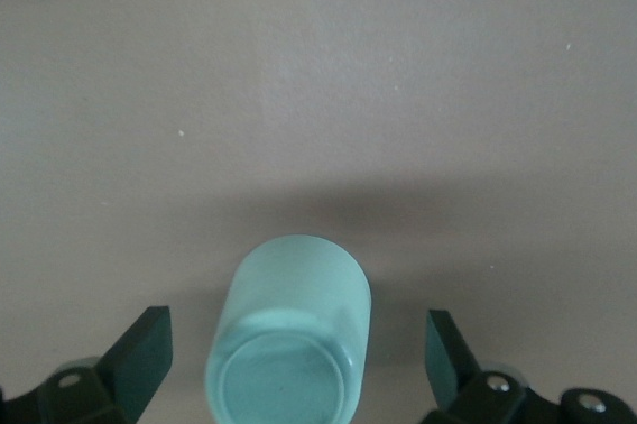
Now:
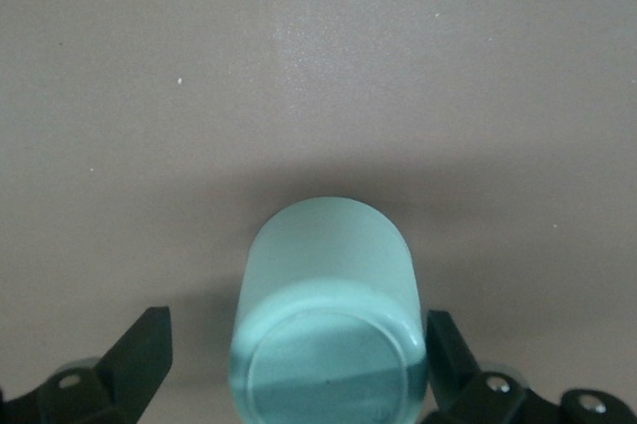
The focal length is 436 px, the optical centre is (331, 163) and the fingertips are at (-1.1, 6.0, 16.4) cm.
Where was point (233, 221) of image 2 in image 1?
[225, 246]
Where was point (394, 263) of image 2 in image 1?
[342, 295]
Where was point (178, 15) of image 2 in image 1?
[183, 79]
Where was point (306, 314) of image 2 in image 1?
[266, 336]
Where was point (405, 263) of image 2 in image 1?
[361, 291]
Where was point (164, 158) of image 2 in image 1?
[165, 196]
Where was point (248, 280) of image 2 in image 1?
[229, 301]
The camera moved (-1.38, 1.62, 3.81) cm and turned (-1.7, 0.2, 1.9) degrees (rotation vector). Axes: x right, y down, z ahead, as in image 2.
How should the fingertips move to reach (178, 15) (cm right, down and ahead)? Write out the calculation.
In image 1: (183, 79)
Lens distortion: small
Corrected for the turn = (183, 79) rotated by (1.7, -0.2, -1.9) degrees = (177, 70)
Shift in y = 70 − 15 = 55 px
Pixels from centre = 70 − 163 = -93 px
Depth = (focal length × move down − pixels from centre × move ahead) / shift = (436 × 1.62 − (-93) × 3.81) / 55 = (706.32 − (-354.33)) / 55 = 1060.65 / 55 = 19.3 cm
Right of the camera = (x − centre x) × depth / focal length = (178 − 331) × 19.3 / 436 = -6.8 cm
Down from the camera = (y − centre y) × depth / focal length = (15 − 163) × 19.3 / 436 = -6.6 cm
From the fingertips = (right, down, depth) − fingertips = (-6.8, -6.6, 19.3) − (-1.1, 6.0, 16.4) = (-5.7, -12.6, 2.9) cm
Would closing now pinch that exact spot? no
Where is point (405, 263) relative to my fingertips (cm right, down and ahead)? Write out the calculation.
In image 1: (361, 291)
Lens distortion: small
Corrected for the turn = (361, 291) rotated by (1.7, -0.2, -1.9) degrees = (363, 276)
Shift in x = 363 − 405 = -42 px
Pixels from centre = 363 − 331 = 32 px
Depth = (focal length × move right − pixels from centre × move ahead) / shift = (436 × (-1.38) − 32 × 3.81) / (-42) = (-601.68 − 121.92) / (-42) = -723.6 / (-42) = 17.2 cm
Right of the camera = (x − centre x) × depth / focal length = (405 − 331) × 17.2 / 436 = 2.9 cm
Down from the camera = (y − centre y) × depth / focal length = (263 − 163) × 17.2 / 436 = 3.9 cm
From the fingertips = (right, down, depth) − fingertips = (2.9, 3.9, 17.2) − (-1.1, 6.0, 16.4) = (4.0, -2.1, 0.8) cm
Would closing now pinch that exact spot? no
